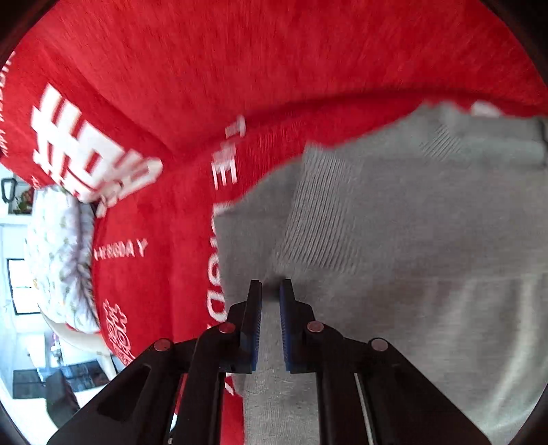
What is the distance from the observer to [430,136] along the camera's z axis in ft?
0.323

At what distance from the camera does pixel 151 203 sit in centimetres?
31.1

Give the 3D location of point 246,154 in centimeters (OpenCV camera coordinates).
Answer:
(-2.2, -7.6, 19.7)

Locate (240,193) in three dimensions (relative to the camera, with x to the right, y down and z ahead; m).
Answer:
(-0.026, -0.037, 0.195)

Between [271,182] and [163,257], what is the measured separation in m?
0.215

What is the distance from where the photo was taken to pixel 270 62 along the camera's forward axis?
4.21 inches

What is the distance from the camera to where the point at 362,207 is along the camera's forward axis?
117 millimetres

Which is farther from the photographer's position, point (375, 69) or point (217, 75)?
point (217, 75)

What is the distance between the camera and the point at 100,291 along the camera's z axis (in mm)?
392

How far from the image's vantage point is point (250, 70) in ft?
0.378

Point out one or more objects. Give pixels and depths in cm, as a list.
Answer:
- garment [411, 257]: 9.8 cm

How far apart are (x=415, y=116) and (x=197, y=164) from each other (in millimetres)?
233

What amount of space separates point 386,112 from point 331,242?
112 mm

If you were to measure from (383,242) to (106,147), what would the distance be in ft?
1.202

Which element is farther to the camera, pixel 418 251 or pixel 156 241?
pixel 156 241

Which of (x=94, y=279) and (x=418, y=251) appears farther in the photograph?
(x=94, y=279)

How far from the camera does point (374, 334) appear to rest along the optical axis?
97 millimetres

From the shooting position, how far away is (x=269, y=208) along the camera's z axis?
0.154 meters
